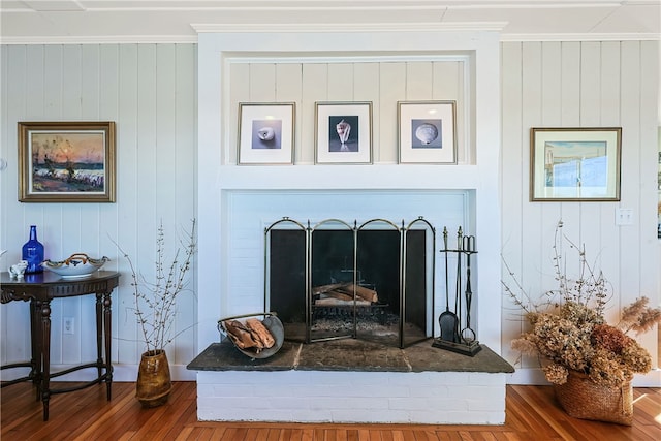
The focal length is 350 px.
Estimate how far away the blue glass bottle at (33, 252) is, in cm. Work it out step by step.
Edge pixels: (33, 225), (33, 273)
Physical size ~ 30.9 cm
Apparent size = 273 - 225 = 48 px
Distance = focal length * physical size / apparent size = 350 * 30.9 / 48 = 225.3 cm
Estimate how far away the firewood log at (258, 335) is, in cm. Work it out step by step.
Edge pixels: (249, 318), (271, 347)
Physical size ~ 21.2 cm
Apparent size = sqrt((271 - 249)**2 + (347 - 318)**2) = 36 px
Distance = focal length * physical size / apparent size = 350 * 21.2 / 36 = 206.1 cm
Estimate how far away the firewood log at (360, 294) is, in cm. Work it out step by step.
Edge pixels: (340, 288), (378, 297)
Physical size ~ 26.5 cm
Apparent size = sqrt((378 - 340)**2 + (297 - 288)**2) = 39 px
Distance = focal length * physical size / apparent size = 350 * 26.5 / 39 = 237.8 cm
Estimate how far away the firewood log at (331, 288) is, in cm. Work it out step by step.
Edge pixels: (312, 291), (347, 285)
Physical size ~ 24.1 cm
Apparent size = sqrt((347 - 312)**2 + (291 - 285)**2) = 36 px
Distance = focal length * physical size / apparent size = 350 * 24.1 / 36 = 234.3 cm
